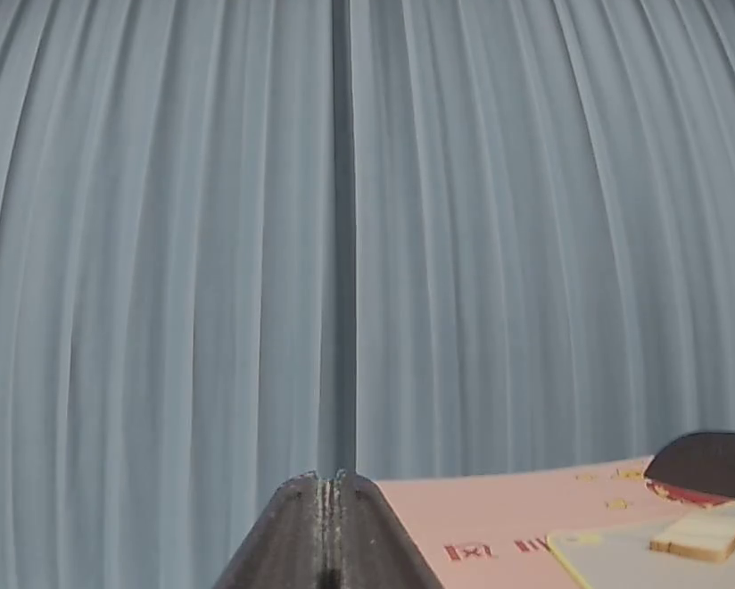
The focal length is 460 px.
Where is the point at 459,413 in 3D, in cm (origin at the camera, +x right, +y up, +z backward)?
(26.4, -34.0, -131.3)

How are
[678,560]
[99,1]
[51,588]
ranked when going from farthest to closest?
[99,1], [51,588], [678,560]

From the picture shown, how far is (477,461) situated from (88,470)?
1148 mm

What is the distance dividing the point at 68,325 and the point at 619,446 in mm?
1705

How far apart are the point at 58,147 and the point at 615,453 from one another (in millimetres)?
2062

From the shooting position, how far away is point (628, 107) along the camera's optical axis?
1.461 m

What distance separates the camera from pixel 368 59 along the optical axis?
1.425m

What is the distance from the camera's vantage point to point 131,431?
1.243 m

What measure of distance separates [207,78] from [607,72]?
4.702 feet

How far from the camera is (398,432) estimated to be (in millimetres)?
1265

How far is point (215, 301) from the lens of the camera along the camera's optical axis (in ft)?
4.310

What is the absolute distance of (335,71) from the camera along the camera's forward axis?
1.447 meters

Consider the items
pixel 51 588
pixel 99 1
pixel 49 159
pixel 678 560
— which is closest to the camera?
pixel 678 560

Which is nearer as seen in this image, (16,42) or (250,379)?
(250,379)

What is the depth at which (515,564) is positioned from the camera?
16.14 inches

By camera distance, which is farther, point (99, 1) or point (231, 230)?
point (99, 1)

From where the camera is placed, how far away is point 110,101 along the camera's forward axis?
1380 millimetres

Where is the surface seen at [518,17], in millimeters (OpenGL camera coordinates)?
(586, 1010, -1515)

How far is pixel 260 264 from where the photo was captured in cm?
129.3

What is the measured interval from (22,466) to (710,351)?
7.317ft

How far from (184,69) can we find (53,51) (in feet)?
2.049

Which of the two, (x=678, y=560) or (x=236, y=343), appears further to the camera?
(x=236, y=343)

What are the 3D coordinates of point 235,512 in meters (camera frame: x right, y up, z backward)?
(-0.357, -0.620, -1.216)
